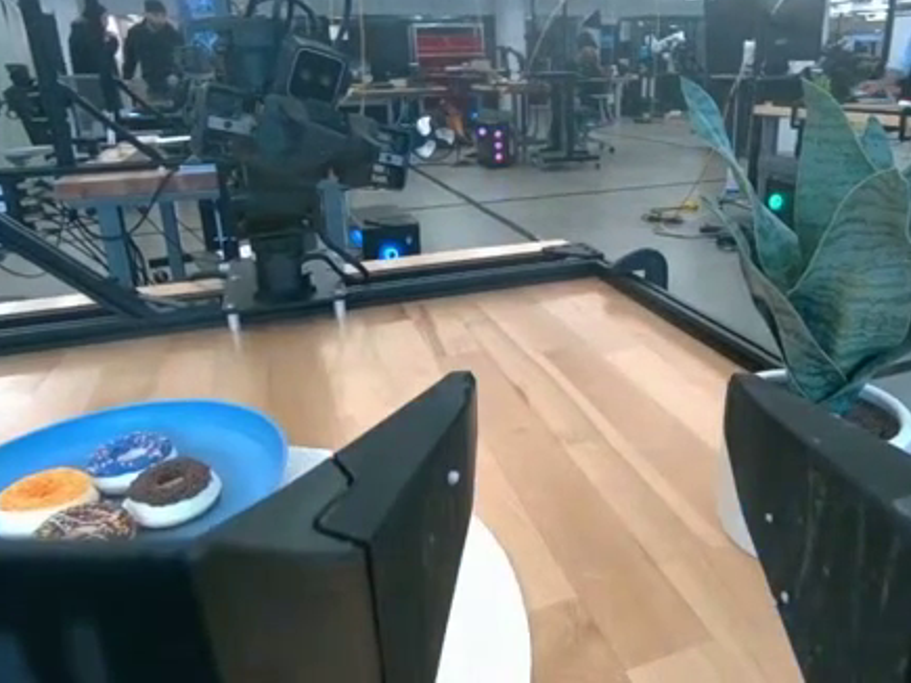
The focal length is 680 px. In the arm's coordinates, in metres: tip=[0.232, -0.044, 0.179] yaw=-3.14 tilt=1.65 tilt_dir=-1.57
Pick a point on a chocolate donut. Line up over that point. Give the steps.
Chocolate donut: pixel (99, 522)
Where the gripper would land: below the image
Gap right in the image: about -0.248 m
Gap up in the image: about 0.213 m
Image right, in the arm's axes = (cos(yaw), sin(yaw)) = (cos(-3.14), sin(-3.14)) = (-1.000, -0.002)
Image up, in the arm's axes = (-sin(yaw), cos(yaw)) = (0.002, -1.000)
Move = gap right * image right + gap up * image up = -0.248 * (-1.000, -0.002) + 0.213 * (0.002, -1.000) = (0.248, -0.213) m
New position = tip + move = (0.232, -0.044) + (0.248, -0.213) = (0.480, -0.257) m
Distance to move = sqrt(0.248^2 + (-0.213)^2) = 0.327 m
Lined up before the move (within 0.02 m)? 0.327 >= 0.02, so no
